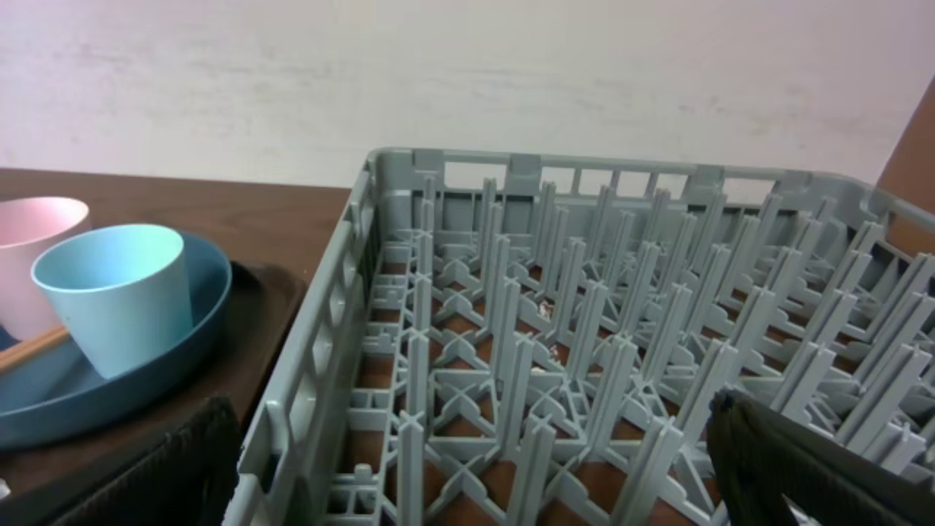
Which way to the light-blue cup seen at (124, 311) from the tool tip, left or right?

Easy: left.

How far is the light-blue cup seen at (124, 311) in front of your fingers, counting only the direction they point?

About 16 cm, forward only.

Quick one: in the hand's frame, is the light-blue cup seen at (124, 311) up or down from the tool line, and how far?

Move 7 cm down.

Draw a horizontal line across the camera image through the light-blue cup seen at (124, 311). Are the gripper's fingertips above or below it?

The gripper's fingertips appear below the light-blue cup seen at (124, 311) in the camera image.

